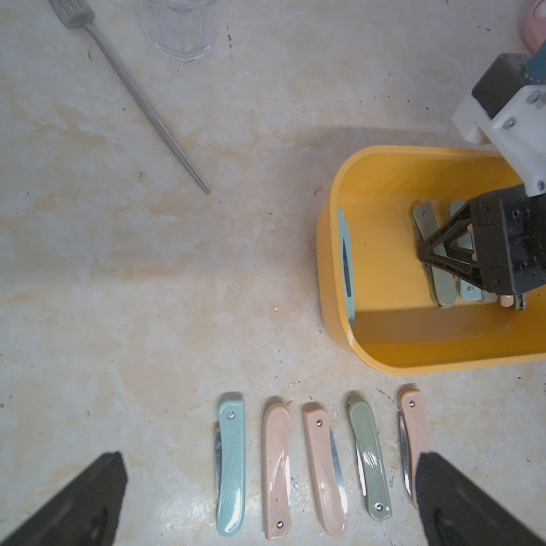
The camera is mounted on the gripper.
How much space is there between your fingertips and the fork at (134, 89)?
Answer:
28.4 centimetres
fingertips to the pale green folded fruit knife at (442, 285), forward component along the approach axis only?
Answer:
19.5 centimetres
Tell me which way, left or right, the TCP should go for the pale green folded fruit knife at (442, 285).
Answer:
right
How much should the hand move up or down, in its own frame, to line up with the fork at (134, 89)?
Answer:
10.7 centimetres up
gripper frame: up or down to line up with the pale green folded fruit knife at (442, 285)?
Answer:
down
